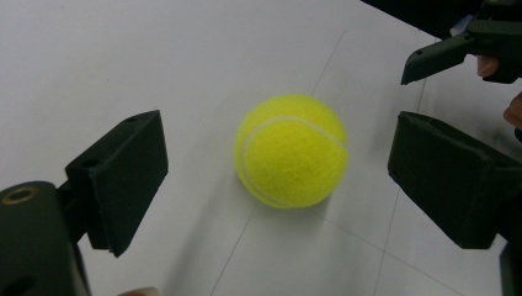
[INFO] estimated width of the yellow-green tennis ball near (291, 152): 2.3 inches
